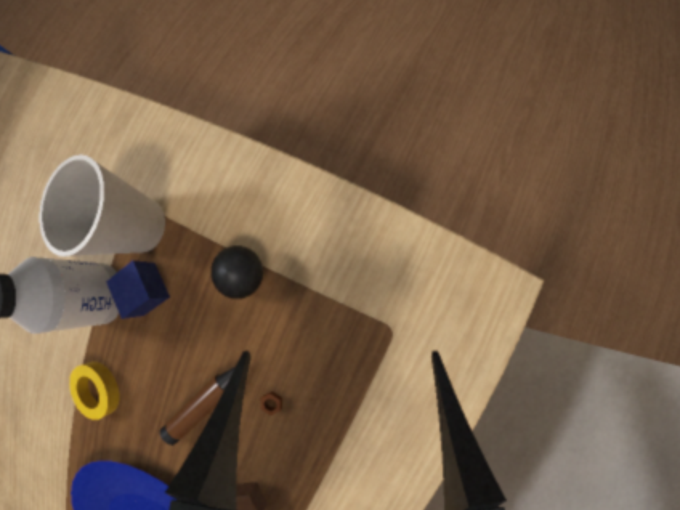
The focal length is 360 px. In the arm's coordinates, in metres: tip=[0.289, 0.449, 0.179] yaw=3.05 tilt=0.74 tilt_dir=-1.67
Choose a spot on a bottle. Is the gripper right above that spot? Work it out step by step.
Bottle: at (52, 294)
Spot straight below the gripper: (350, 319)
Error right in the picture ≈ -0.206 m
Error up in the picture ≈ 0.018 m
Picture right, in the arm's axes = (cos(yaw), sin(yaw)) = (cos(3.05), sin(3.05)) = (-0.996, 0.091)
Picture up, in the arm's axes = (-sin(yaw), cos(yaw)) = (-0.091, -0.996)
Move = error right × picture right + error up × picture up = -0.206 × (-0.996, 0.091) + 0.018 × (-0.091, -0.996) = (0.204, -0.037) m
New position = tip + move = (0.289, 0.449) + (0.204, -0.037) = (0.493, 0.412) m
Length of the move = √(0.204² + (-0.037)²) = 0.207 m
Lined up (within 0.02 m)? 0.207 ≥ 0.02, so no
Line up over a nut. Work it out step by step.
Nut: at (265, 404)
Spot straight below the gripper: (350, 319)
Error right in the picture ≈ -0.068 m
Error up in the picture ≈ -0.070 m
Picture right, in the arm's axes = (cos(yaw), sin(yaw)) = (cos(3.05), sin(3.05)) = (-0.996, 0.091)
Picture up, in the arm's axes = (-sin(yaw), cos(yaw)) = (-0.091, -0.996)
Move = error right × picture right + error up × picture up = -0.068 × (-0.996, 0.091) + (-0.070) × (-0.091, -0.996) = (0.074, 0.064) m
New position = tip + move = (0.289, 0.449) + (0.074, 0.064) = (0.363, 0.513) m
Length of the move = √(0.074² + 0.064²) = 0.098 m
Lined up to begin with (within 0.02 m)? 0.098 ≥ 0.02, so no
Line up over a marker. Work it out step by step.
Marker: at (194, 409)
Spot straight below the gripper: (350, 319)
Error right in the picture ≈ -0.125 m
Error up in the picture ≈ -0.074 m
Picture right, in the arm's axes = (cos(yaw), sin(yaw)) = (cos(3.05), sin(3.05)) = (-0.996, 0.091)
Picture up, in the arm's axes = (-sin(yaw), cos(yaw)) = (-0.091, -0.996)
Move = error right × picture right + error up × picture up = -0.125 × (-0.996, 0.091) + (-0.074) × (-0.091, -0.996) = (0.131, 0.062) m
New position = tip + move = (0.289, 0.449) + (0.131, 0.062) = (0.420, 0.511) m
Length of the move = √(0.131² + 0.062²) = 0.145 m
Lined up to begin with (within 0.02 m)? 0.145 ≥ 0.02, so no
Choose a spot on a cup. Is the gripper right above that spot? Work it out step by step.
Cup: at (79, 209)
Spot straight below the gripper: (350, 319)
Error right in the picture ≈ -0.209 m
Error up in the picture ≈ 0.083 m
Picture right, in the arm's axes = (cos(yaw), sin(yaw)) = (cos(3.05), sin(3.05)) = (-0.996, 0.091)
Picture up, in the arm's axes = (-sin(yaw), cos(yaw)) = (-0.091, -0.996)
Move = error right × picture right + error up × picture up = -0.209 × (-0.996, 0.091) + 0.083 × (-0.091, -0.996) = (0.201, -0.102) m
New position = tip + move = (0.289, 0.449) + (0.201, -0.102) = (0.490, 0.347) m
Length of the move = √(0.201² + (-0.102)²) = 0.225 m
Lined up (within 0.02 m)? 0.225 ≥ 0.02, so no
